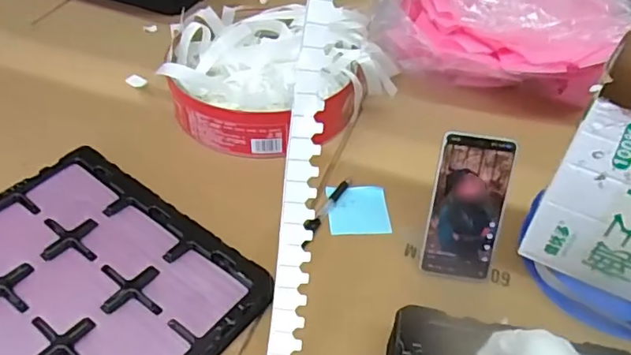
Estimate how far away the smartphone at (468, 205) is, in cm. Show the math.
Opposite edges: (480, 135), (452, 275)
True size across the view ≈ 15.8 cm
Apparent size = sqrt((480 - 452)^2 + (275 - 135)^2) = 143 px
Focal length ≈ 540 px
Depth = focal length * true size / apparent size = 540 * 15.8 / 143 = 59.7 cm
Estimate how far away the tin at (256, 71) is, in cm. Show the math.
Opposite edges: (158, 74), (398, 69)
True size across the view ≈ 35.2 cm
Apparent size = sqrt((398 - 158)^2 + (74 - 69)^2) = 240 px
Depth = focal length * true size / apparent size = 540 * 35.2 / 240 = 79.2 cm
